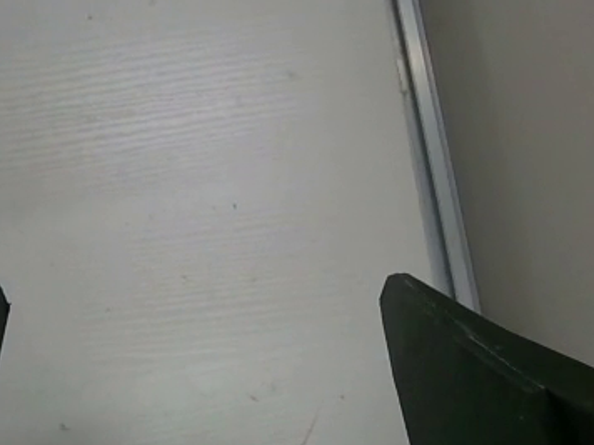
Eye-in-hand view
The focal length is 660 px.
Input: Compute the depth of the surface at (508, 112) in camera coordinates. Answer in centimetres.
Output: 40.2 centimetres
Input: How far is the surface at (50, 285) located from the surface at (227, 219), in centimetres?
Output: 10.5 centimetres
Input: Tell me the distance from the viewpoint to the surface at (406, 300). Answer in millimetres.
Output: 137 millimetres
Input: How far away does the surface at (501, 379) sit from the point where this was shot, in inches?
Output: 3.6 inches
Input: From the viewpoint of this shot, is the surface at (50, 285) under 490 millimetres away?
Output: yes
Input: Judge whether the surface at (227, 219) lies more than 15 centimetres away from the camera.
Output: yes
